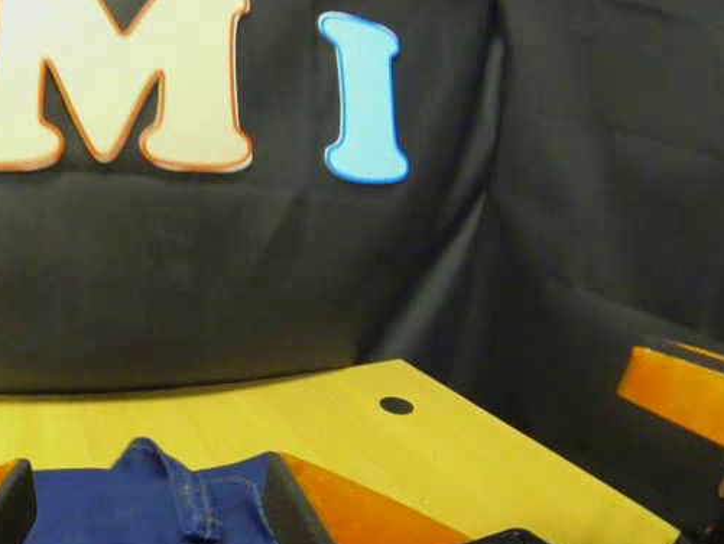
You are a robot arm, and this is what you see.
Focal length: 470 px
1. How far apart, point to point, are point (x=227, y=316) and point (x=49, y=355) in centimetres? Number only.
23.1
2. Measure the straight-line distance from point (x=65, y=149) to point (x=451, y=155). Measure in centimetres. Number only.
59.7
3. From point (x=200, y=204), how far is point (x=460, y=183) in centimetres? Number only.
48.0
